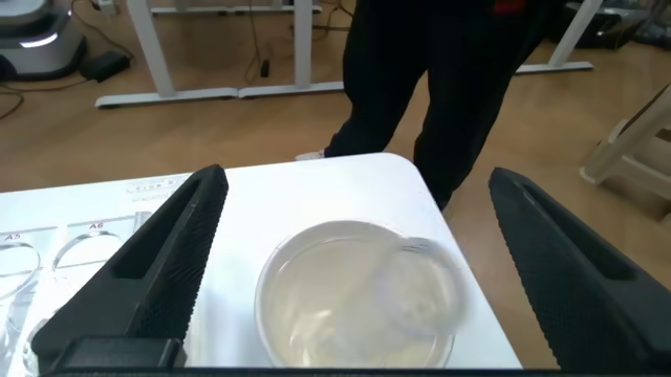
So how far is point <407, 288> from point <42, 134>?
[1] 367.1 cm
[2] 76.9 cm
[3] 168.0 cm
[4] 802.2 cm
3
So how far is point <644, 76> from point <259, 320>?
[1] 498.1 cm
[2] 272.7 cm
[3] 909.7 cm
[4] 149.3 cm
2
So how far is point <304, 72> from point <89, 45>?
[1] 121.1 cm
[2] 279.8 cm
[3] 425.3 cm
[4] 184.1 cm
1
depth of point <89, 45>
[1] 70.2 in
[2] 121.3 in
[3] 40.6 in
1
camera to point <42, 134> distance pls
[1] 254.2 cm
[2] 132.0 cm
2
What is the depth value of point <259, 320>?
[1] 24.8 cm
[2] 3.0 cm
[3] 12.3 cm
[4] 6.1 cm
3
